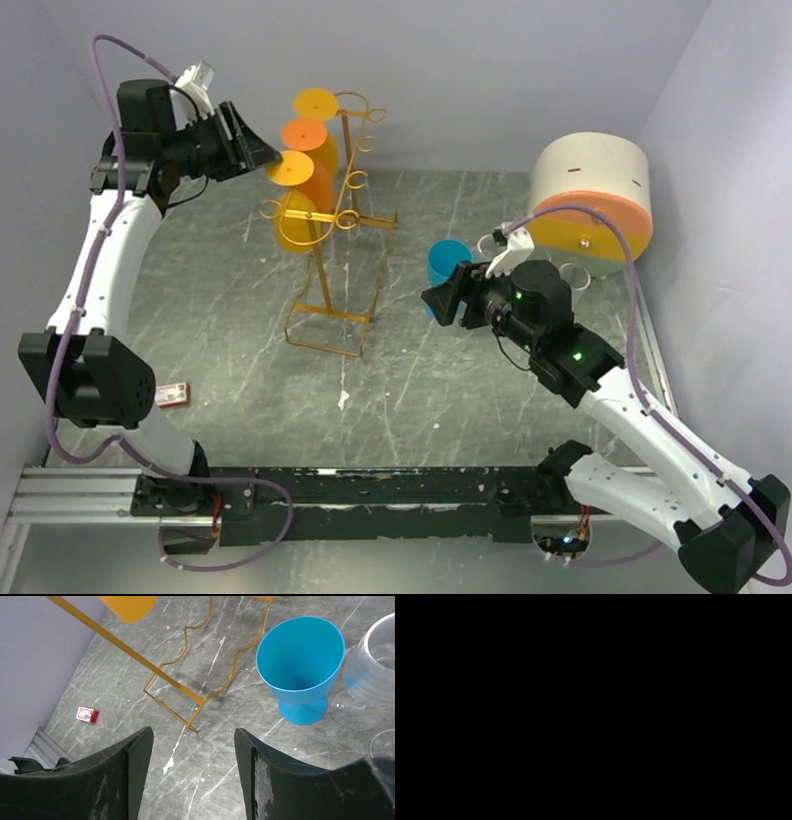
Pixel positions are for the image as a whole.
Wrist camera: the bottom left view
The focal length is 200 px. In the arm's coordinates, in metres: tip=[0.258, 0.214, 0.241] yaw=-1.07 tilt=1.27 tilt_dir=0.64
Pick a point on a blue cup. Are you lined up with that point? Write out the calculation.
Blue cup: pixel (300, 657)
Going straight down, the gripper lands at: (256, 762)
Error right in the image ≈ 0.089 m
Error up in the image ≈ 0.115 m
Image right, in the arm's axes = (cos(yaw), sin(yaw)) = (cos(-1.07), sin(-1.07)) = (0.480, -0.877)
Image up, in the arm's axes = (-sin(yaw), cos(yaw)) = (0.877, 0.480)
Move = error right · image right + error up · image up = 0.089 · (0.480, -0.877) + 0.115 · (0.877, 0.480) = (0.144, -0.023) m
Goal = tip + move = (0.258, 0.214) + (0.144, -0.023) = (0.402, 0.191) m
Length of the move = √(0.144² + (-0.023)²) = 0.146 m
Lined up (within 0.02 m)? 0.146 ≥ 0.02, so no
